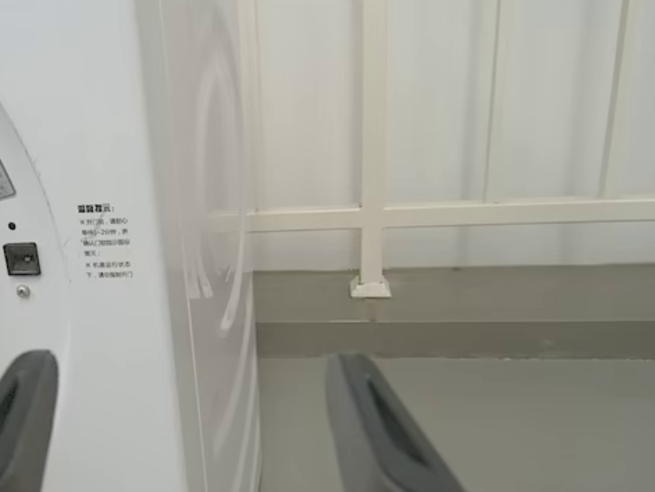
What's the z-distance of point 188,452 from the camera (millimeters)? I'd estimate 448 mm.
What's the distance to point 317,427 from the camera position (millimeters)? Somewhere near 1086 mm.
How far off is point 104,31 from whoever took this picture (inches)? About 14.0 in from the camera.
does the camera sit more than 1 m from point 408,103 Yep.
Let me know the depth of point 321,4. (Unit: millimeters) Point 321,4 sits about 1330 mm away.
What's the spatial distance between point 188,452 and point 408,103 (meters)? 1.061 m or so.
